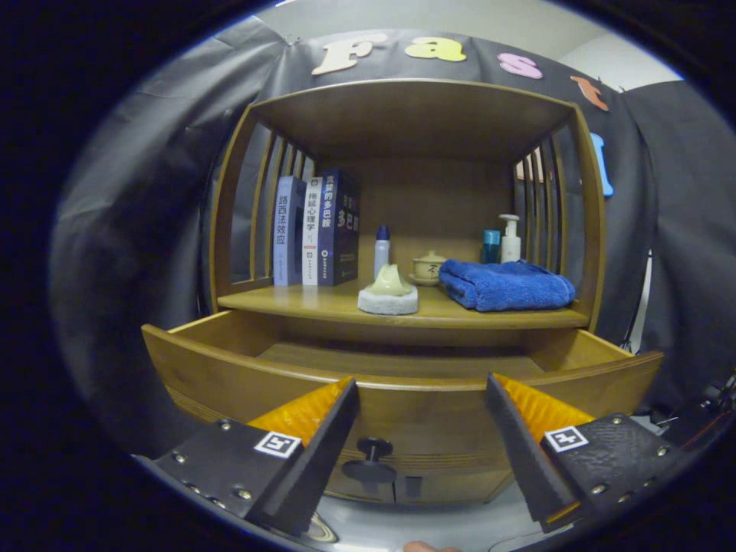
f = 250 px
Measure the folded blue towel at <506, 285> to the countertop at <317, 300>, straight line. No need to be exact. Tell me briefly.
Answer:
26 cm or so.
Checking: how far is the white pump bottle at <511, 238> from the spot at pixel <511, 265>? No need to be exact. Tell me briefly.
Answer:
Somewhere around 11 cm.
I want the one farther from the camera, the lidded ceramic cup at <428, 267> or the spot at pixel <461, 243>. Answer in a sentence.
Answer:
The spot at pixel <461, 243> is more distant.
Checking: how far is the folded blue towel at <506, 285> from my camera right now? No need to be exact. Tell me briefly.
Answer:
Approximately 27 cm.
